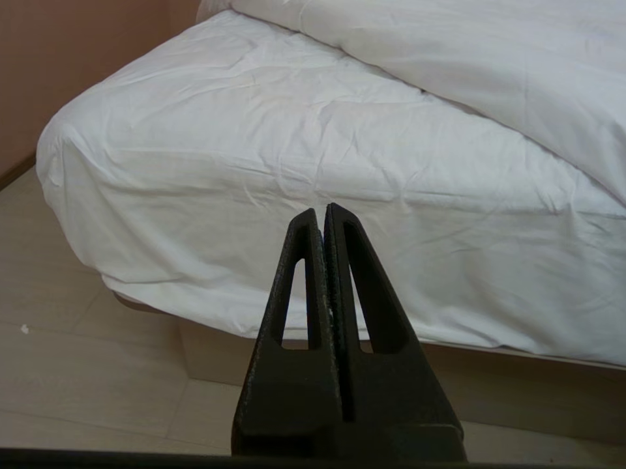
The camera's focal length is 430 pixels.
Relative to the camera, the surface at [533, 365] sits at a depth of 72cm.
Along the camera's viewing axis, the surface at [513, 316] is 56cm out.
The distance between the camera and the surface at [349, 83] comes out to 67cm.
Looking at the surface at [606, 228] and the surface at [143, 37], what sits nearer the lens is the surface at [606, 228].
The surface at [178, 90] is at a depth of 60cm.
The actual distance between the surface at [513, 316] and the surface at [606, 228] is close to 15cm.
